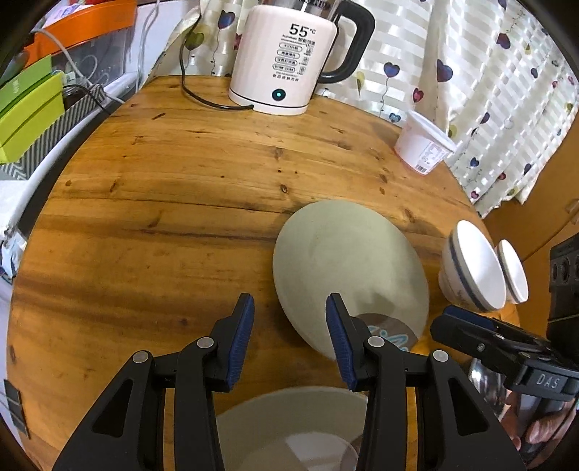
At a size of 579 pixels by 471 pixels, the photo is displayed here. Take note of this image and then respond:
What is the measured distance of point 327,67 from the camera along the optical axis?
35.5cm

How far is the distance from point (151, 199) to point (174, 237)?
0.049 meters

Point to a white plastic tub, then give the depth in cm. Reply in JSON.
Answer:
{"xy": [423, 145], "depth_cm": 30.9}

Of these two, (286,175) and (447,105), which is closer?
(286,175)

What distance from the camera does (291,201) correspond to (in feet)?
0.702

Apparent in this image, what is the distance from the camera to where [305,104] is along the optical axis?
327mm

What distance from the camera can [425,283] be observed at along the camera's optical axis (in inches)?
7.22

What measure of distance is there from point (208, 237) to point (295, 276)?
75mm

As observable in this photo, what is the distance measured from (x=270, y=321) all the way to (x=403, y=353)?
98 millimetres

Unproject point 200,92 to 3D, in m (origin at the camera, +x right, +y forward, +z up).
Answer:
(-0.154, 0.305, 0.264)

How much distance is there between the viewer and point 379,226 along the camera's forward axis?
0.680 ft

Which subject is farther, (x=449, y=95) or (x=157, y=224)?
(x=449, y=95)

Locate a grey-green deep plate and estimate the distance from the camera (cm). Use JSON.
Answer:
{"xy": [347, 268], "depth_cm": 18.0}

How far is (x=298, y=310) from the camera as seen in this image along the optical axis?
140 mm

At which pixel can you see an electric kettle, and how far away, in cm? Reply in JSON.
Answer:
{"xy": [290, 62], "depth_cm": 23.8}

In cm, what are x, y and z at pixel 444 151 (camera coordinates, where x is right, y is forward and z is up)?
(28.0, 30.0, 16.3)

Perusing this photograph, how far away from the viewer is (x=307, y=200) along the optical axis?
22.2cm

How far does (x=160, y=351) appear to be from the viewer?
11.5cm

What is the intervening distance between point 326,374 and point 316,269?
80mm
